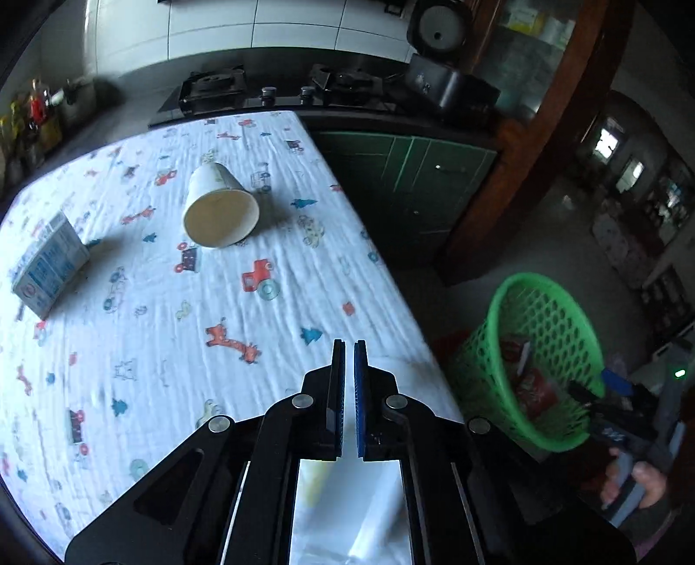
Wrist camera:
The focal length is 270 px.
Operator: Okay, how far behind the point at (158, 340) does the point at (443, 324) sit?
Robot: Subtracting the depth of the point at (158, 340) from that of the point at (443, 324) gives 100.6 cm.
Operator: distance between the point at (389, 243) and the point at (158, 340)?
Robot: Taking depth into account, the point at (389, 243) and the point at (158, 340) are 96.1 cm apart.
Operator: Tell which is farther away: the point at (389, 243) or the point at (543, 220).
Robot: Between the point at (543, 220) and the point at (389, 243), the one that lies farther from the camera is the point at (543, 220).
Operator: Tell me the distance between the camera and the point at (499, 180).
Robot: The z-distance from the camera to the point at (499, 180) is 87.3 cm.
Operator: In terms of distance from the camera, by what margin does the point at (247, 167) exceed the point at (367, 319)?
Robot: Along the optical axis, the point at (247, 167) lies beyond the point at (367, 319) by 10.2 cm.
Operator: How far apart, point to point, are the point at (247, 167) and the point at (543, 220)?
Robot: The straight-line distance between the point at (247, 167) and the point at (543, 220) is 280.2 cm.
